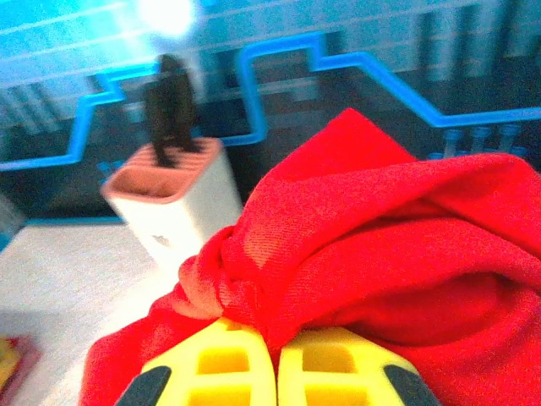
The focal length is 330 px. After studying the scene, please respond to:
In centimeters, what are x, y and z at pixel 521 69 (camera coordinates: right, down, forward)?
(31.1, -17.0, 40.7)

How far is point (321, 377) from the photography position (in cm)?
5.9

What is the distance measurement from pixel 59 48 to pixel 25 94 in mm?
125

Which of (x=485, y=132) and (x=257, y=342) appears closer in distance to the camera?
(x=257, y=342)

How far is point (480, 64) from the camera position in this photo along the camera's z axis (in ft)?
1.344

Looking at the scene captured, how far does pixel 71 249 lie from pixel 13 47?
0.372 metres

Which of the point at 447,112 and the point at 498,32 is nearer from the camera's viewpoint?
the point at 498,32

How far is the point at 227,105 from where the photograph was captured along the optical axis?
504 millimetres

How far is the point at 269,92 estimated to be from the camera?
48.0cm

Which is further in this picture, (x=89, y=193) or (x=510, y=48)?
(x=89, y=193)

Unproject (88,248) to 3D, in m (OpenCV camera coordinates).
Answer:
(-0.368, 0.084, 0.659)

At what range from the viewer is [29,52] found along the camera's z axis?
49.2 centimetres

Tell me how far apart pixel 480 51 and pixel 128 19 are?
1.484 feet

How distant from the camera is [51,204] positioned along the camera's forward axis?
0.741 m

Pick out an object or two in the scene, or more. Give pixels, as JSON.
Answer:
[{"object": "red t-shirt", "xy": [380, 245]}]

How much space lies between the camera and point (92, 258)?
2.087ft

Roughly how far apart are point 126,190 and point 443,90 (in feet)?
1.469

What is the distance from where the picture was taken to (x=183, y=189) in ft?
1.281
